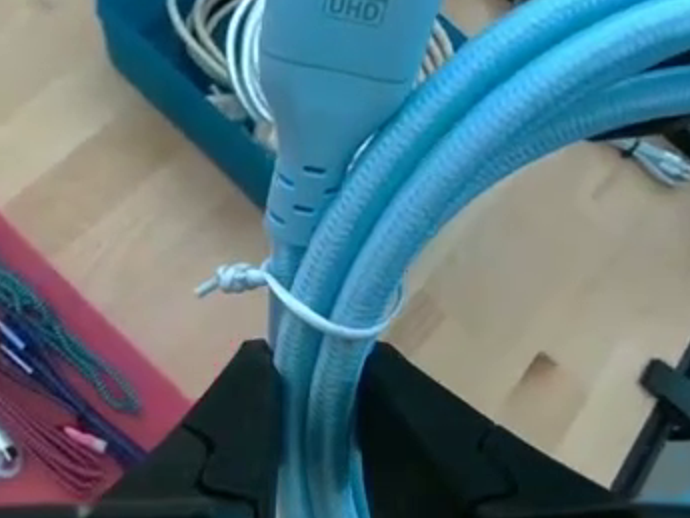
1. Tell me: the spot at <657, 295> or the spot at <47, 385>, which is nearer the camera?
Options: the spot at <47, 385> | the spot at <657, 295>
the spot at <47, 385>
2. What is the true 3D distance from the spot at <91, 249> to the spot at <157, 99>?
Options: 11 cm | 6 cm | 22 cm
11 cm
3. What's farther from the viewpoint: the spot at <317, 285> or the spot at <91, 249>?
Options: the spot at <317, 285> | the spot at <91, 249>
the spot at <91, 249>
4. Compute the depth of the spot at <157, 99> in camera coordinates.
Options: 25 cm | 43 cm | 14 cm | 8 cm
43 cm
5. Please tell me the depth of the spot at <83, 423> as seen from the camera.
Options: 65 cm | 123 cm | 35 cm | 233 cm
35 cm
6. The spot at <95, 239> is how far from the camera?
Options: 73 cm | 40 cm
40 cm
